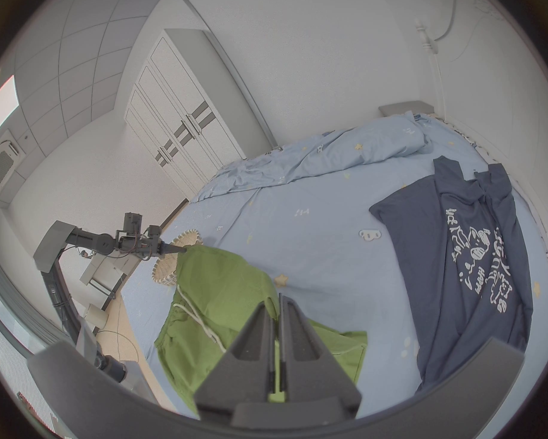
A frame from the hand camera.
Query: From the spot at pixel (403, 213), how far is the spot at pixel (183, 268)? I need it in millimeters. No need to be exact.
Result: 582 millimeters
Query: Given the spot at pixel (183, 268) and the spot at pixel (224, 88), return the one closer to the camera.
Result: The spot at pixel (183, 268)
Query: Which one's nearer, the spot at pixel (378, 300) or the spot at pixel (403, 213)?
Result: The spot at pixel (378, 300)
Query: Could you estimate how far the spot at pixel (381, 106) is from the camera? I need it in millimeters. No need to be exact.
Result: 972 millimeters
